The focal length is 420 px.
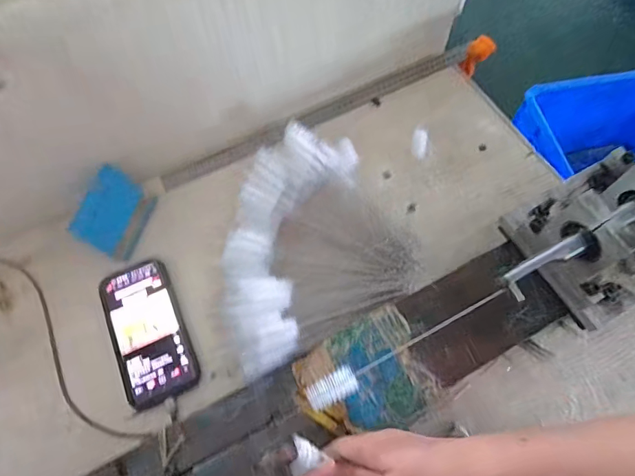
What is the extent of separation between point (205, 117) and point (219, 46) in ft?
0.33

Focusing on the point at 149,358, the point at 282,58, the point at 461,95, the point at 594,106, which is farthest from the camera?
the point at 594,106

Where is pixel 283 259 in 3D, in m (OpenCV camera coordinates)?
(-0.041, 0.026, 0.510)

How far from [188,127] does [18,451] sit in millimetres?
416

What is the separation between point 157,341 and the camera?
19.22 inches

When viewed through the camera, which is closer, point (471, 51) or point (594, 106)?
point (471, 51)

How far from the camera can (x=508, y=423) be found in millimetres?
454

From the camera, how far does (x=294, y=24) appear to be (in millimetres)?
509

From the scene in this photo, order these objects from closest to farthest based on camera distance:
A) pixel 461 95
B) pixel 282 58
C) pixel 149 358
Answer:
pixel 149 358, pixel 282 58, pixel 461 95

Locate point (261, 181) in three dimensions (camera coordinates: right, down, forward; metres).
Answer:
(-0.065, -0.066, 0.498)

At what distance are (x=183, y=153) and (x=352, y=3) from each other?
294 mm

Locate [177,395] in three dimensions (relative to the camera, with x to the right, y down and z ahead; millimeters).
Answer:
(-155, 173, 468)

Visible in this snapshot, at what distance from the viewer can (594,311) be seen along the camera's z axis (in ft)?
1.42

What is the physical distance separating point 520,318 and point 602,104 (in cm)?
86.4

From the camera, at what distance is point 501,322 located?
0.46m

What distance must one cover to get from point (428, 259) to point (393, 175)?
132 mm

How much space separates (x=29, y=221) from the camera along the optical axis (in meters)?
0.53

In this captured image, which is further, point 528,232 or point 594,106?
point 594,106

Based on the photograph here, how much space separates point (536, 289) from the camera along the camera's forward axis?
462 millimetres

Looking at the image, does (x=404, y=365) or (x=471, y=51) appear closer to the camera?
(x=404, y=365)

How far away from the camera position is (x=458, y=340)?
454mm

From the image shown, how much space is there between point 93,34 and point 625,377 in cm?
66.9

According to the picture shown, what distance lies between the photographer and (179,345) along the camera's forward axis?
48.6 cm
